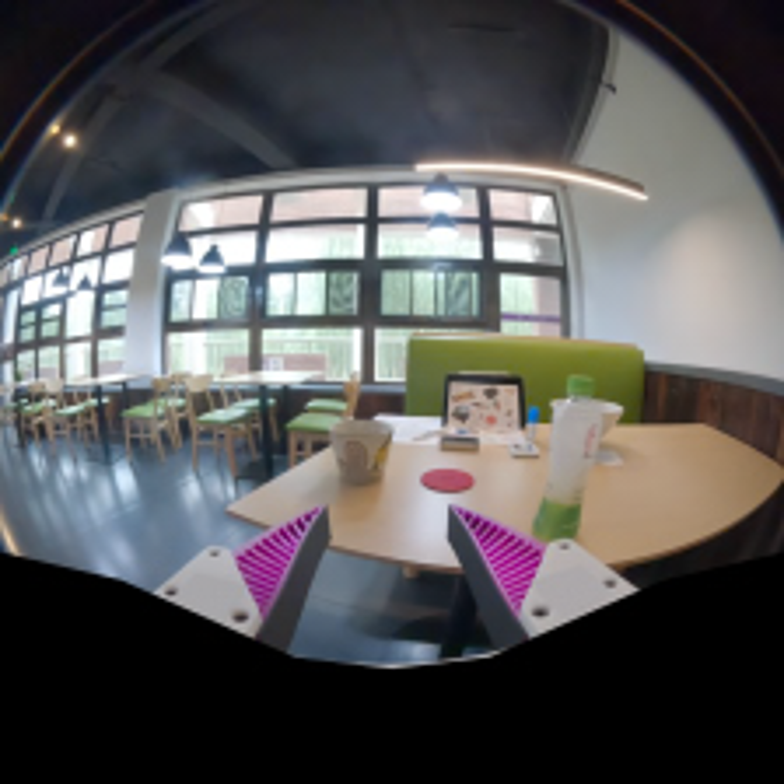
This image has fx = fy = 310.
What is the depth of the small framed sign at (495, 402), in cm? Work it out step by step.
True span ~ 22.2 cm
Edges: (446, 402), (523, 402)
Span in pixels = 523 - 446 = 77 px
Distance from the camera = focal length * true span / span in pixels = 310 * 22.2 / 77 = 89.4 cm
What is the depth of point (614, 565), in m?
0.21
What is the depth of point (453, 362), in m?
1.39
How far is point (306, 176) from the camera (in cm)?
273.1
